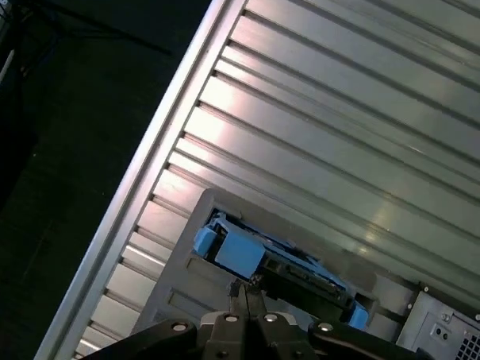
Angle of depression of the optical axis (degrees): 88
